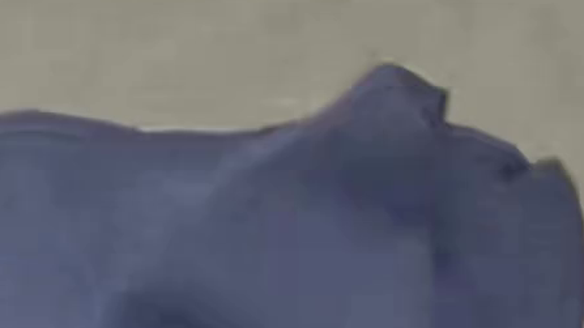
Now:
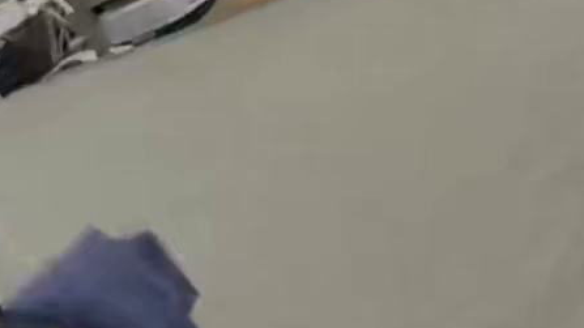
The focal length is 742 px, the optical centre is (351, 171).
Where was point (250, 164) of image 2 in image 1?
out of view
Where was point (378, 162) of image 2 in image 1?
out of view
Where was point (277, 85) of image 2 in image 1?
out of view
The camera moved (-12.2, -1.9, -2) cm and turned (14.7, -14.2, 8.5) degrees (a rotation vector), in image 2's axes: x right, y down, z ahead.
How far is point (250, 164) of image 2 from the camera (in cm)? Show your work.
Match in image 1: out of view, so can't triangulate
Depth ≈ 59.3 cm
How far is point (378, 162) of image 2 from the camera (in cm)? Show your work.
Match in image 1: out of view, so can't triangulate
Depth ≈ 50.2 cm
